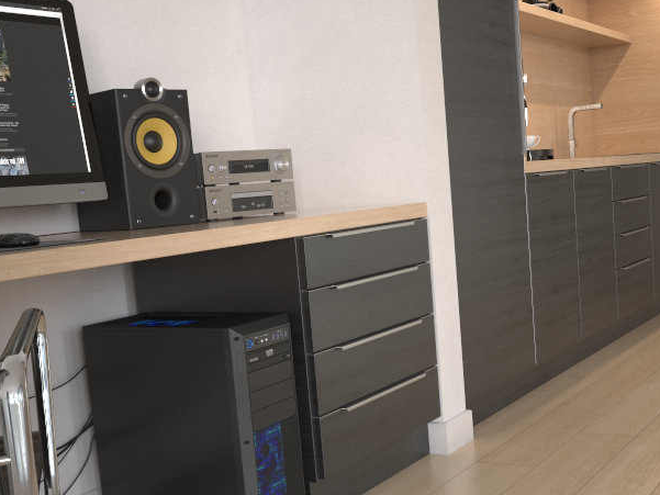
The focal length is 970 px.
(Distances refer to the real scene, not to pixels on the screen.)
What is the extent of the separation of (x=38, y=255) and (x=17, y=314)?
0.75 meters

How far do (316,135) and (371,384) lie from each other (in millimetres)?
853

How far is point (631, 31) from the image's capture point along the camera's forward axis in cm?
572

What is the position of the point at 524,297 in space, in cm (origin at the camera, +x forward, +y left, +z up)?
(340, -69, -18)

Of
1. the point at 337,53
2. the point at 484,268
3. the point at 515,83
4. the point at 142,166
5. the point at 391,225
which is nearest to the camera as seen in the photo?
the point at 142,166

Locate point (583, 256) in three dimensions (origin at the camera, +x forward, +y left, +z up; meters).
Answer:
(3.93, -1.04, -0.03)

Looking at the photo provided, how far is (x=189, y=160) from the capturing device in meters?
2.45

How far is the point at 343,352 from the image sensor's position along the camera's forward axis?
2424mm

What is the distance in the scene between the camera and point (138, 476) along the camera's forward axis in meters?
2.35

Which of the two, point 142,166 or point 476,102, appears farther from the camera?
point 476,102

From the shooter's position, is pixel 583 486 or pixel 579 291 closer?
pixel 583 486

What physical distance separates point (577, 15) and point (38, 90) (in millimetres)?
4147

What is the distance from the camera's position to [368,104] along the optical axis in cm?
289

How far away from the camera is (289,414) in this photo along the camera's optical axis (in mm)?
2283

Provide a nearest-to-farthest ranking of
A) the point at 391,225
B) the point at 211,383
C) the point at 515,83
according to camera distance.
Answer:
the point at 211,383
the point at 391,225
the point at 515,83

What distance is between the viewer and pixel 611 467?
257cm

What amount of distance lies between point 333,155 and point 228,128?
33 cm

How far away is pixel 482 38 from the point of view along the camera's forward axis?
10.4 feet

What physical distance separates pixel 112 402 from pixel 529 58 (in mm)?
3379

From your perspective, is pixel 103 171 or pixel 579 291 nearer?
pixel 103 171

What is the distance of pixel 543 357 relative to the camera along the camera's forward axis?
3530 millimetres

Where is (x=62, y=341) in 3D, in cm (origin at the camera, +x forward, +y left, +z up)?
(246, 66, -24)

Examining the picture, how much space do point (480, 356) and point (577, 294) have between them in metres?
0.94
